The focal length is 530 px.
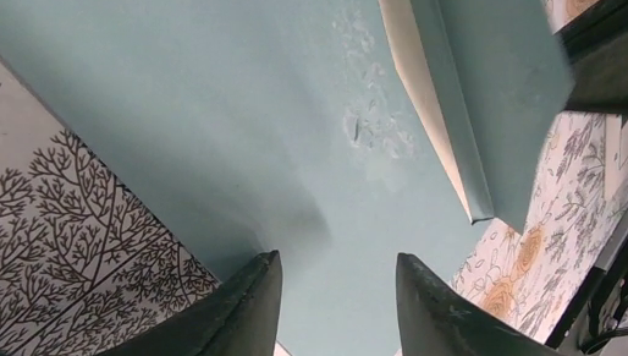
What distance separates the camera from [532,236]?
0.947 ft

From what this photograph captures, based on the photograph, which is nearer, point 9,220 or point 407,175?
point 9,220

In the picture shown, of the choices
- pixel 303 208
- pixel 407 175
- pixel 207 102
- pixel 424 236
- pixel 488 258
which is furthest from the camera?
pixel 488 258

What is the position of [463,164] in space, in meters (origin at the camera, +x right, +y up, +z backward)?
(0.060, 0.005, -0.207)

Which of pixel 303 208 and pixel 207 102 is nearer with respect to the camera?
pixel 207 102

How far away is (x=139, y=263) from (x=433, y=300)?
2.70 inches

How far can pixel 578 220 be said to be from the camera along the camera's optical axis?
0.34 metres

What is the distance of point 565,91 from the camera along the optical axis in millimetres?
141

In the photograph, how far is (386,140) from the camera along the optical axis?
0.17 metres

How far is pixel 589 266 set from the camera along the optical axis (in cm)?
38.8

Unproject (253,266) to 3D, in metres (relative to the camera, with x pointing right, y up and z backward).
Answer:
(-0.014, -0.021, -0.127)

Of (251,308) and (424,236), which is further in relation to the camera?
(424,236)

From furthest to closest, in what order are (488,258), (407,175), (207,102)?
1. (488,258)
2. (407,175)
3. (207,102)

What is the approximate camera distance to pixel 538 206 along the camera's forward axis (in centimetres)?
28.2

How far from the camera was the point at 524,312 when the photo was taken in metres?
0.32

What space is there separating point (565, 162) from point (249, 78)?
0.747 feet

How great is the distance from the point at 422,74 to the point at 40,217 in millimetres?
123

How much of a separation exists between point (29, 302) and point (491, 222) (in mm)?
199

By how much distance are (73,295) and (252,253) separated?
1.88 inches

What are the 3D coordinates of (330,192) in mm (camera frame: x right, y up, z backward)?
(5, -5, -164)

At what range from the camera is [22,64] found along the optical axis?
0.320 feet

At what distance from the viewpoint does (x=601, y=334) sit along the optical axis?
0.41 m

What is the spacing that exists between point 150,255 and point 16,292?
29 mm
